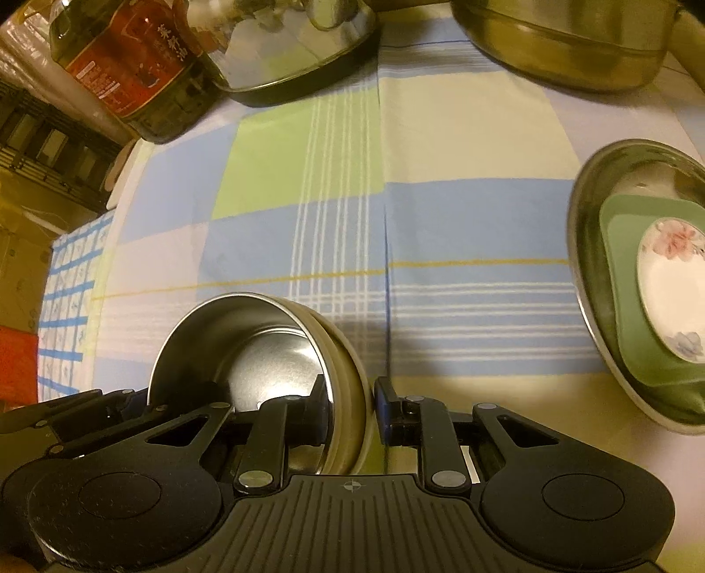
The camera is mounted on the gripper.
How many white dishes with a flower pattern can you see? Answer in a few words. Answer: One
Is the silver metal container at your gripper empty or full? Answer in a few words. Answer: Empty
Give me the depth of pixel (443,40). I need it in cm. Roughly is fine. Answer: 29 centimeters
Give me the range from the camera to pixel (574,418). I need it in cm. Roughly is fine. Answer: 16 centimeters
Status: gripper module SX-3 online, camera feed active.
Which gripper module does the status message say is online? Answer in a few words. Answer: SX-3
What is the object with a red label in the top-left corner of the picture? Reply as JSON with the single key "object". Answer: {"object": "bottle"}
